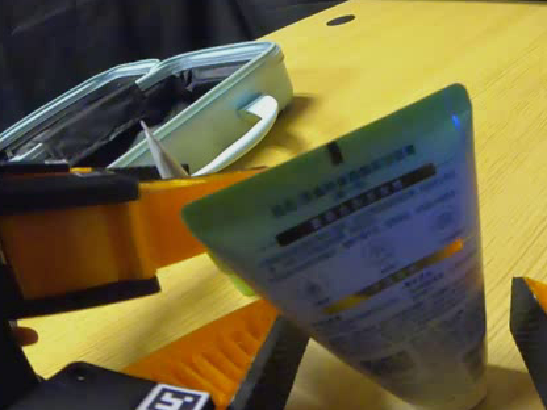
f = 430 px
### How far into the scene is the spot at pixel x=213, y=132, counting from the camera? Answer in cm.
The camera is 39.7 centimetres from the spot at pixel x=213, y=132.

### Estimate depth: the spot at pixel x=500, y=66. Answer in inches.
I'd estimate 14.9 inches.

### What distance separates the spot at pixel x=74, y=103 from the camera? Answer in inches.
Its depth is about 26.0 inches.

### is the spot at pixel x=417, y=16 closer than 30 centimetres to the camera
nope

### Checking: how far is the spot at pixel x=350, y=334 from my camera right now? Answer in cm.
The spot at pixel x=350, y=334 sits about 9.6 centimetres away.

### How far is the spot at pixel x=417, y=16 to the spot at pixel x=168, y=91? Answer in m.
Roughly 0.418 metres.

